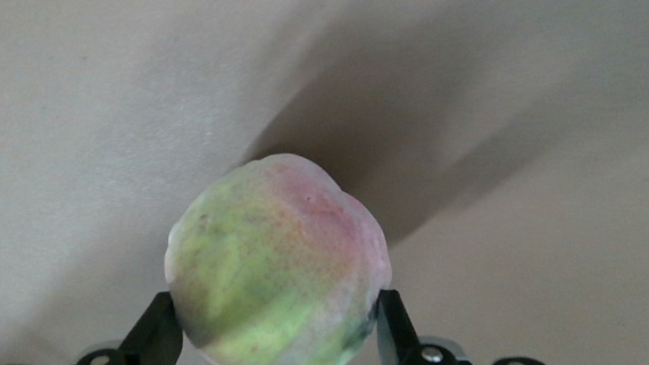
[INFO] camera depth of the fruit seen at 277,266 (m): 0.13
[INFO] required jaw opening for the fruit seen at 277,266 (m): 0.07
